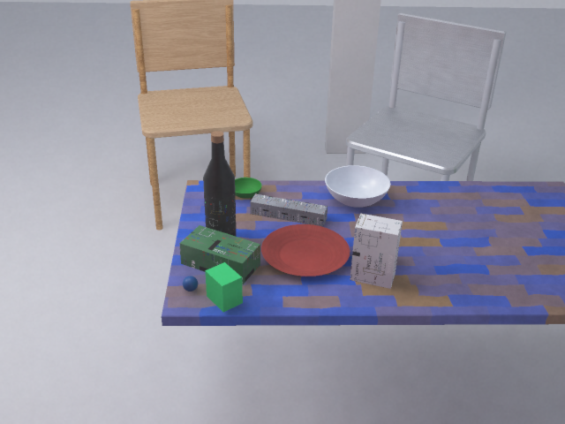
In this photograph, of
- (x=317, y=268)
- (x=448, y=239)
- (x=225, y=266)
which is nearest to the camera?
(x=225, y=266)

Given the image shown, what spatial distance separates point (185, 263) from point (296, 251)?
274 mm

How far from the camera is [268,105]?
3.901 m

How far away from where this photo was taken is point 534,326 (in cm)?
231.4

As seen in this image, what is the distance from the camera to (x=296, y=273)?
5.037 feet

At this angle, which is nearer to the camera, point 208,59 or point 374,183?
point 374,183

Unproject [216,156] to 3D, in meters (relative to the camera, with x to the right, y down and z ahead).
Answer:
(-0.153, -0.128, 1.525)

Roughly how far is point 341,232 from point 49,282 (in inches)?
50.98

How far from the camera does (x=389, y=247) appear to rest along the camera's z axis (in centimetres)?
146.4

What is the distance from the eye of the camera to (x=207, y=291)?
1471 mm

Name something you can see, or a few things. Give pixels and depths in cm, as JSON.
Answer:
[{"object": "bottle", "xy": [219, 189], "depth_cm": 154.6}, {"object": "box", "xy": [375, 250], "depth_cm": 147.9}]

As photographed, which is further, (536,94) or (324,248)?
(536,94)

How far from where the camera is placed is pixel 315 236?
5.513 feet

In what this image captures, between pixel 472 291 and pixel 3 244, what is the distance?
195.4 cm

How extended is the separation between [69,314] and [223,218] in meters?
1.013

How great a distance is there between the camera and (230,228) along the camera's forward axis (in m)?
1.619

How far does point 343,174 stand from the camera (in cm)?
189.6

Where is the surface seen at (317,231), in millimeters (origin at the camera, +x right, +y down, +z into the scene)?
(90, 51, 1688)
